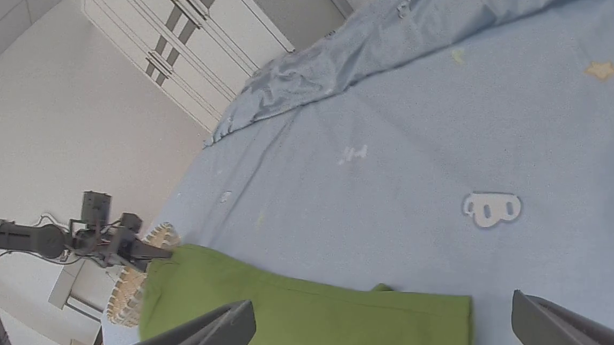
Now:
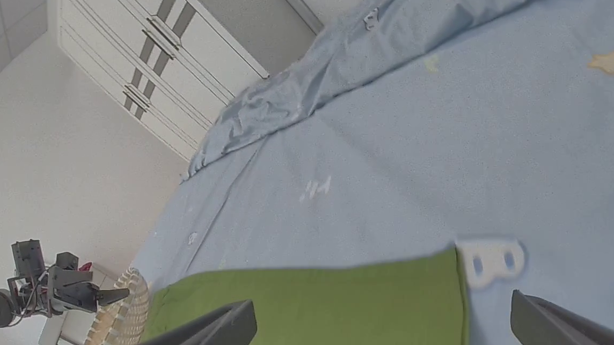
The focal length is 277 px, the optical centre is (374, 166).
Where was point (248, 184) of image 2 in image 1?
[283, 149]
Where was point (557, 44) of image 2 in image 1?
[564, 50]
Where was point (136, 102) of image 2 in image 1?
[158, 68]
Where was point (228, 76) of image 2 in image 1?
[253, 48]
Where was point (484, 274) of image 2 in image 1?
[492, 218]
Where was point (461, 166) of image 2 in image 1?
[478, 141]
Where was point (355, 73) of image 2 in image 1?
[387, 56]
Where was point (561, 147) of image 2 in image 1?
[555, 132]
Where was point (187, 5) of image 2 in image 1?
out of view
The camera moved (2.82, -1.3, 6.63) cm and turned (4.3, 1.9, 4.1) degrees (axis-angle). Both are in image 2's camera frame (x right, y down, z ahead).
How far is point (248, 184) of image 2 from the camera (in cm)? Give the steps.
In image 1: (283, 149)
Lens distortion: too large to triangulate
Depth: about 51.0 cm
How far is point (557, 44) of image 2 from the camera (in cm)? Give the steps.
In image 1: (564, 50)
Lens distortion: too large to triangulate
Depth: about 23.7 cm
